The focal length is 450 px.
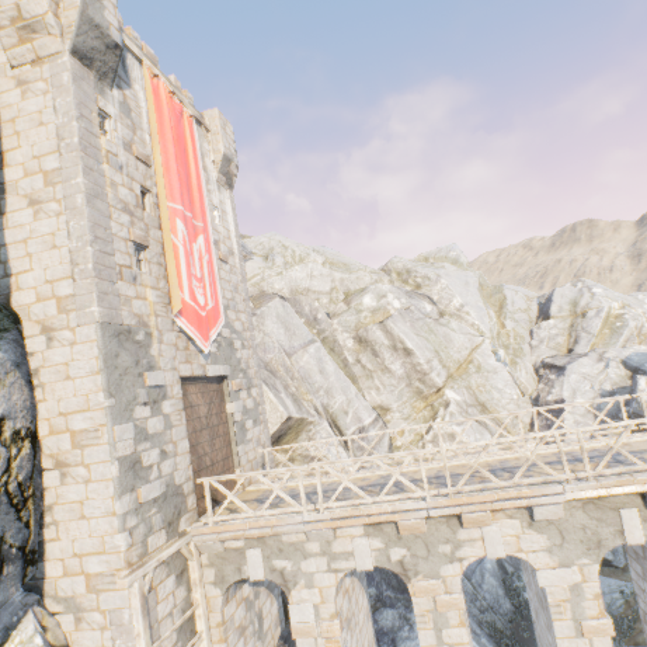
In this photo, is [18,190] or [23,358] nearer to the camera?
[23,358]

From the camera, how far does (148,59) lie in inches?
577

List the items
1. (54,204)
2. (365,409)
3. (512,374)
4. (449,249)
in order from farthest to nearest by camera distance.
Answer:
(449,249)
(512,374)
(365,409)
(54,204)

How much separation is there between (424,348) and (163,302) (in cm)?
1826

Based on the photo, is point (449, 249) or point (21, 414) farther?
point (449, 249)

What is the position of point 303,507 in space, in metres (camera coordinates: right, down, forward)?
(-0.46, 4.50, 10.94)

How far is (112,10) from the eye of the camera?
12245 millimetres

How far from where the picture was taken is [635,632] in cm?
1475

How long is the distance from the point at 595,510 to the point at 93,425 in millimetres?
11180

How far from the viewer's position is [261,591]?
1385 cm

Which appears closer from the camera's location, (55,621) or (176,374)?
(55,621)

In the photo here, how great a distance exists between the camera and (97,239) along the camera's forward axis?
10572 mm

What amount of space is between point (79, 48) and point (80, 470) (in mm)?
9887

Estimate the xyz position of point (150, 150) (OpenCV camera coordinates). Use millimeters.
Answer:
(-5121, -5143, 13714)

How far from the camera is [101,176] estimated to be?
11.2 m

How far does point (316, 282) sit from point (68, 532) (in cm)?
2097

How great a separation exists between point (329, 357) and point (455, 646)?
16.0 meters

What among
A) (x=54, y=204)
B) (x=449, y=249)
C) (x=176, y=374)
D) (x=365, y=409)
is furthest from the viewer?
(x=449, y=249)

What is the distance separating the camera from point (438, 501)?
10175mm

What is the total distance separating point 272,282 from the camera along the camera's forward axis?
2689 cm

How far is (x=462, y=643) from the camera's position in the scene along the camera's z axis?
10066 millimetres

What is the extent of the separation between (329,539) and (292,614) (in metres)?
2.07

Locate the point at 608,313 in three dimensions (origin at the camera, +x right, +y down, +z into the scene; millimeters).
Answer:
(19001, -636, 29130)
